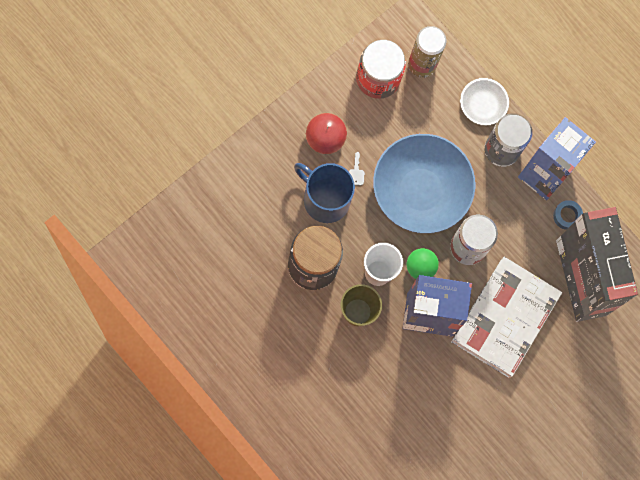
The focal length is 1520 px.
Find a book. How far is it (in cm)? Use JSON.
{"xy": [507, 317], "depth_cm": 266.8}
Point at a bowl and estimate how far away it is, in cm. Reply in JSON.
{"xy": [484, 101], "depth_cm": 277.8}
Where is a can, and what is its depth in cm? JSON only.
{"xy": [473, 239], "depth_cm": 259.9}
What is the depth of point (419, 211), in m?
2.726
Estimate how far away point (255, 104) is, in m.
3.722
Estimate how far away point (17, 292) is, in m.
3.588
